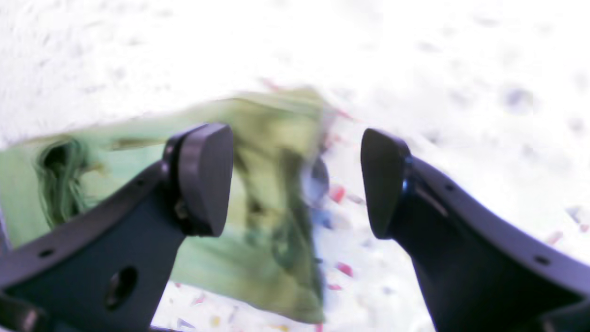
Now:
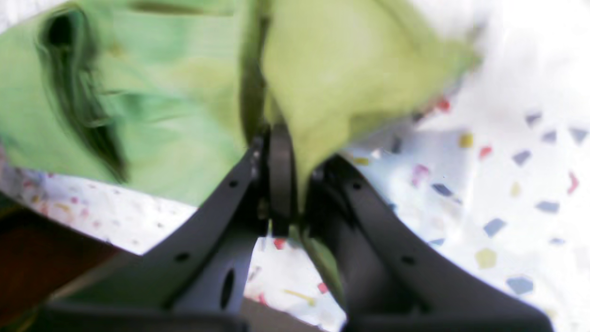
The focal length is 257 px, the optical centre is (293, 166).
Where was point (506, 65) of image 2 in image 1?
[373, 103]
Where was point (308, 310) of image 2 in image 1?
out of view
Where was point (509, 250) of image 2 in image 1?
hidden
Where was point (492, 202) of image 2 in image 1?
hidden
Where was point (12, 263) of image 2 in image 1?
out of view
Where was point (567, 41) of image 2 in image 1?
[404, 80]
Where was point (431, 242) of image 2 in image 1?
[372, 250]
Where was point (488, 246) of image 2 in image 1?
hidden
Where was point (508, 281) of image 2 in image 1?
hidden
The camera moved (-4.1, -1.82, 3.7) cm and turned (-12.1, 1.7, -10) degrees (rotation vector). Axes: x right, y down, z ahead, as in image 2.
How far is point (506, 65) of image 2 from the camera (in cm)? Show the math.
Match in image 1: (373, 103)
Lens distortion: small
Without the rotation = (373, 103) rotated by (12.1, -1.7, 10) degrees = (385, 58)
Disparity in x = 385 − 506 = -121 px
Pixels from centre = 385 − 293 = 92 px
Depth = (focal length × move right − pixels from centre × move ahead) / disparity = (257 × (-4.1) − 92 × 3.7) / (-121) = (-1053.7 − 340.4) / (-121) = -1394.1 / (-121) = 11.5 cm
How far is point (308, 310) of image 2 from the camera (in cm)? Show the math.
Match in image 1: out of view, so can't triangulate
Depth by eye ≈ 20.2 cm
